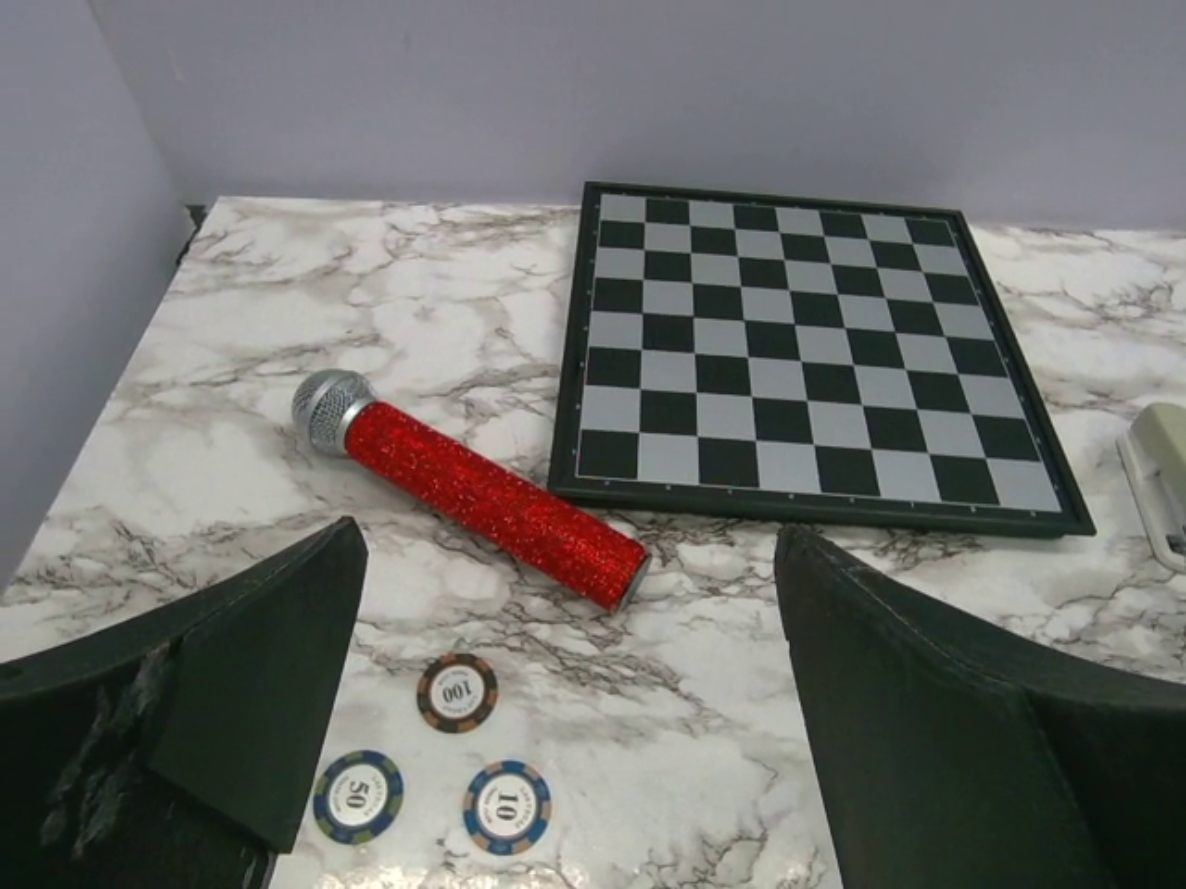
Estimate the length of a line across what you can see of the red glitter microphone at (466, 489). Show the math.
Physical size ≈ 3.7 cm
Opposite edges: (451, 517), (484, 457)
Size in the image = √((484 − 451)² + (517 − 457)²) = 68 px
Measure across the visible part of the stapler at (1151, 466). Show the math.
Physical size ≈ 9.0 cm
Opposite edges: (1151, 404), (1151, 545)
Size in the image = 545 − 404 = 141 px
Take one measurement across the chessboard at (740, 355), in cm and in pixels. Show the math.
Physical size ≈ 31.3 cm
Opposite edges: (566, 342), (1030, 378)
Size in the image = √((1030 − 566)² + (378 − 342)²) = 465 px
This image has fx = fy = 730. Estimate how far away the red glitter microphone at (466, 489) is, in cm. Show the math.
Distance = focal length × physical size ÷ size in the image = 730 × 3.7 ÷ 68 = 39.7 cm
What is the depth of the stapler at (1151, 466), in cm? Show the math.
Distance = focal length × physical size ÷ size in the image = 730 × 9.0 ÷ 141 = 46.6 cm
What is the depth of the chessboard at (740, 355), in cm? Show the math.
Distance = focal length × physical size ÷ size in the image = 730 × 31.3 ÷ 465 = 49.1 cm
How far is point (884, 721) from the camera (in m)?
0.09
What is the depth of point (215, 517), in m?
0.42
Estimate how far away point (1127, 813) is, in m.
0.06
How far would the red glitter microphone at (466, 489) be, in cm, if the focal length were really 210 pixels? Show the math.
Distance = focal length × physical size ÷ size in the image = 210 × 3.7 ÷ 68 = 11.4 cm
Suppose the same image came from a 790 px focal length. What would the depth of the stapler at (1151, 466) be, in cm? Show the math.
Distance = focal length × physical size ÷ size in the image = 790 × 9.0 ÷ 141 = 50.4 cm
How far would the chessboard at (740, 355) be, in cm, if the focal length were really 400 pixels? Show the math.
Distance = focal length × physical size ÷ size in the image = 400 × 31.3 ÷ 465 = 26.9 cm
